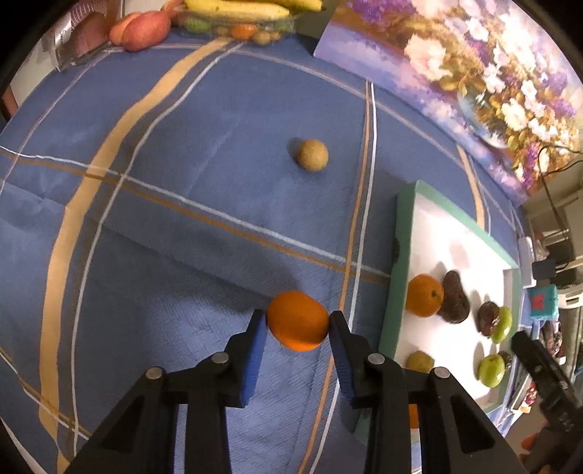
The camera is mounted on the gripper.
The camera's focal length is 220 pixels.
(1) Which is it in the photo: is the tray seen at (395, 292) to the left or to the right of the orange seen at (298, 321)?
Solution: right
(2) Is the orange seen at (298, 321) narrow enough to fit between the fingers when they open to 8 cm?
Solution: yep
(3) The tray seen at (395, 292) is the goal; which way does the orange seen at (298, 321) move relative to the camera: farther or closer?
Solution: farther
